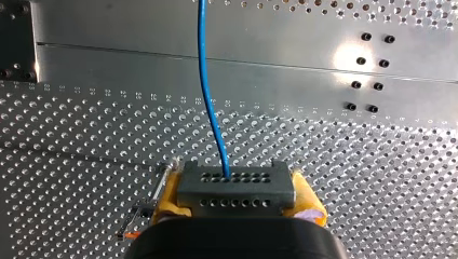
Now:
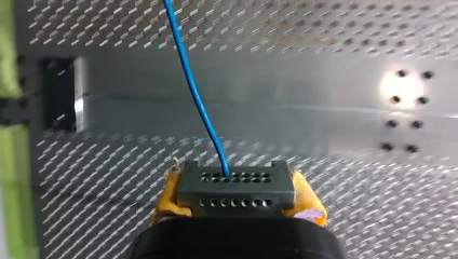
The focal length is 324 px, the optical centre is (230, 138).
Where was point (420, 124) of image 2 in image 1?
[382, 86]
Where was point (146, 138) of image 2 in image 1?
[110, 93]
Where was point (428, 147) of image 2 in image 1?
[387, 107]
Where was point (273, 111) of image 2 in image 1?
[244, 68]
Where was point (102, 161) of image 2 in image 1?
[65, 114]
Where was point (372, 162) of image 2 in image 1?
[336, 121]
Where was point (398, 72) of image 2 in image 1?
[363, 36]
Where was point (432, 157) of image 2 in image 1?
[390, 117]
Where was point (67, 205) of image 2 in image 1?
[28, 159]
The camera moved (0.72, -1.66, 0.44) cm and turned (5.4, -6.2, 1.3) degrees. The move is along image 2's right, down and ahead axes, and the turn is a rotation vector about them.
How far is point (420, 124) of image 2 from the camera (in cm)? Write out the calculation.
Match in image 1: (382, 86)
Lens distortion: small
With the camera's turn undone = (382, 86) rotated by (-5.4, 6.2, -1.3) degrees = (424, 111)
Disparity in y = 111 - 124 = -13 px
Pixels from centre = 111 - 138 = -27 px
Depth = (focal length * move down - pixels from centre * move ahead) / disparity = (324 * (-1.66) - (-27) * 0.44) / (-13) = (-537.84 - (-11.88)) / (-13) = -525.96 / (-13) = 40.5 cm
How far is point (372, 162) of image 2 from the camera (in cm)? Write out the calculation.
Match in image 1: (336, 121)
Lens distortion: small
With the camera's turn undone = (336, 121) rotated by (-5.4, 6.2, -1.3) degrees = (376, 149)
Disparity in y = 149 - 162 = -13 px
Pixels from centre = 149 - 138 = 11 px
Depth = (focal length * move down - pixels from centre * move ahead) / disparity = (324 * (-1.66) - 11 * 0.44) / (-13) = (-537.84 - 4.84) / (-13) = -542.68 / (-13) = 41.7 cm
